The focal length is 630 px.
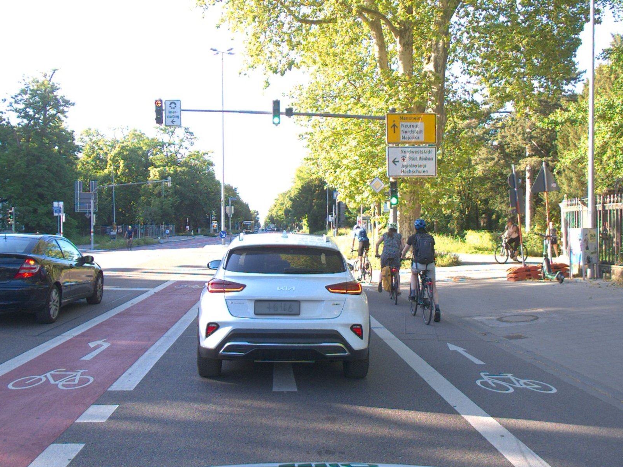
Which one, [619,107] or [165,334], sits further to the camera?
[619,107]

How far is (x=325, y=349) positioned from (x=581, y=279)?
1187 cm

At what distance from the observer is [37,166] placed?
60.0 m

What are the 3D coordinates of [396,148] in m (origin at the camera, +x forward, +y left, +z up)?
(22.26, -3.02, 2.88)

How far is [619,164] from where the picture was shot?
16.6 meters

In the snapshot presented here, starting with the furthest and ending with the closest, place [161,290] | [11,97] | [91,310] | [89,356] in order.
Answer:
[11,97] > [161,290] > [91,310] > [89,356]

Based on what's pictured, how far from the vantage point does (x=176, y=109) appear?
73.5 ft

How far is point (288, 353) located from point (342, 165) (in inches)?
750

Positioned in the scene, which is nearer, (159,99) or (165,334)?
(165,334)

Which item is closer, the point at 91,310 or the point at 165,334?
the point at 165,334

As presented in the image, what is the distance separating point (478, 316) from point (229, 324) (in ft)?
22.7

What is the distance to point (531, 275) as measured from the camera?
56.2 feet

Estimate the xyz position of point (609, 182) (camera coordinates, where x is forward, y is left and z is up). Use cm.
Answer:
(3803, -1783, 292)

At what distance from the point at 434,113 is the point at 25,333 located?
659 inches

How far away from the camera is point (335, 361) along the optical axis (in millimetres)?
6142

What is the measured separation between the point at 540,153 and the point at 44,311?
74224mm

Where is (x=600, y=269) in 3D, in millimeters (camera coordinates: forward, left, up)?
(16483, -7469, -876)

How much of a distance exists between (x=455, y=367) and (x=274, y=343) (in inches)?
102

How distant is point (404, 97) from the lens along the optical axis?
2309 centimetres

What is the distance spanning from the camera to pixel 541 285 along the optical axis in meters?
15.4

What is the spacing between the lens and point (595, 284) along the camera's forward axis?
1460cm

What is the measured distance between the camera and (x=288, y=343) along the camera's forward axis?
594 centimetres

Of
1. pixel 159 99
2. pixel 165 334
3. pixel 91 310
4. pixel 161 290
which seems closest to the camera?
pixel 165 334
